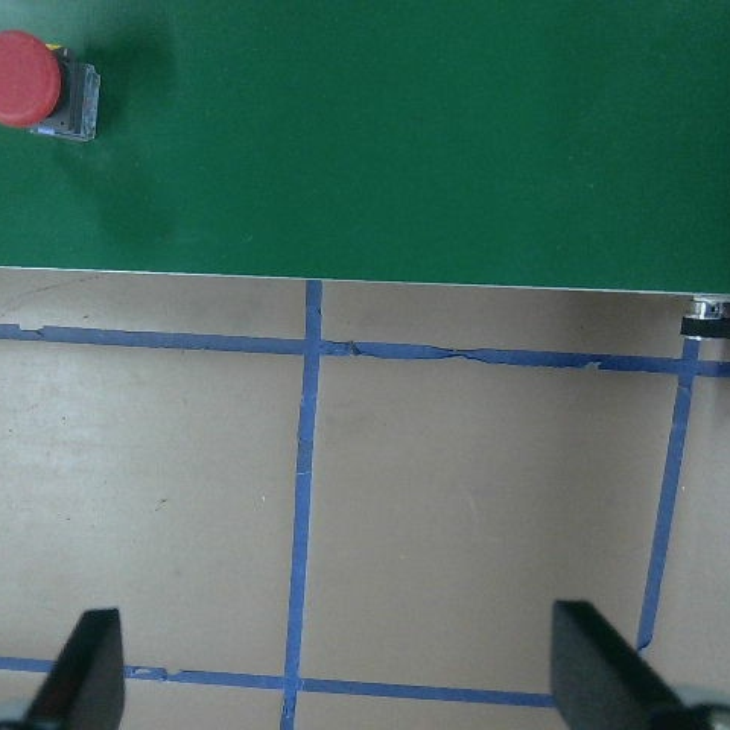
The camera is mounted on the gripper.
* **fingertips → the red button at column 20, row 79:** 0.264 meters.
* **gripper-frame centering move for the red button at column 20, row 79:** 0.125 meters to the left, 0.164 meters up.
